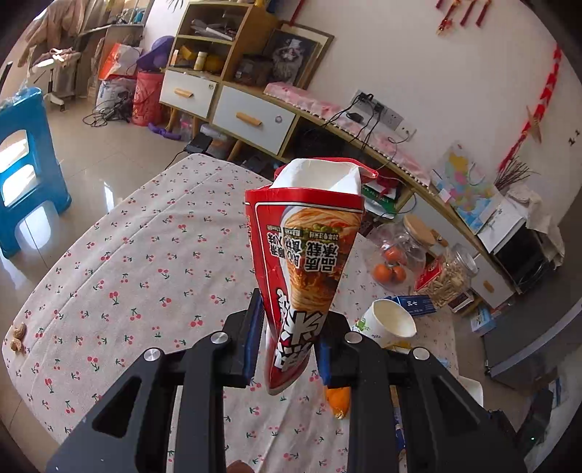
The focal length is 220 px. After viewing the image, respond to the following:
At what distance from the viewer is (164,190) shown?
36.0 cm

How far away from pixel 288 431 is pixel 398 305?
218 mm

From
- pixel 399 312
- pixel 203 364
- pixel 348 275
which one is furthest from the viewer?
pixel 348 275

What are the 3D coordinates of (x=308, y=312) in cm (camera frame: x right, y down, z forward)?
(0.7, 2.3, 7.1)

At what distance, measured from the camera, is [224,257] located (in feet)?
1.039

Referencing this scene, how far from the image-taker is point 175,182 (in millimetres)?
385

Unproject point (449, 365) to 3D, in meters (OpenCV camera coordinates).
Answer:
(0.340, 0.259, 0.321)

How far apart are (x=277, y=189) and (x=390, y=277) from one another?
0.405 metres

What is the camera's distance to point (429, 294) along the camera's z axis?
0.397 m

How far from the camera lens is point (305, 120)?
832 mm

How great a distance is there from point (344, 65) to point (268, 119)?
0.493 m

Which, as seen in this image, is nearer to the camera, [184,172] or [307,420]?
[307,420]

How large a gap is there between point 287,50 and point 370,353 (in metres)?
1.243

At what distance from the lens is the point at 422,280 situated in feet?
1.371

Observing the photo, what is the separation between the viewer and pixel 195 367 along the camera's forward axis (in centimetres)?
5.9

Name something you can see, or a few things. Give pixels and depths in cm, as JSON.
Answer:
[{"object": "bench", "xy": [138, 262], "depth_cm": 25.1}, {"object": "red noodle bag", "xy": [306, 262], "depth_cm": 6.4}]

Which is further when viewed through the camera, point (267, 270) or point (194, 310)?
point (194, 310)

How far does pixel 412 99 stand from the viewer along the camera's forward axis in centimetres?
78.3
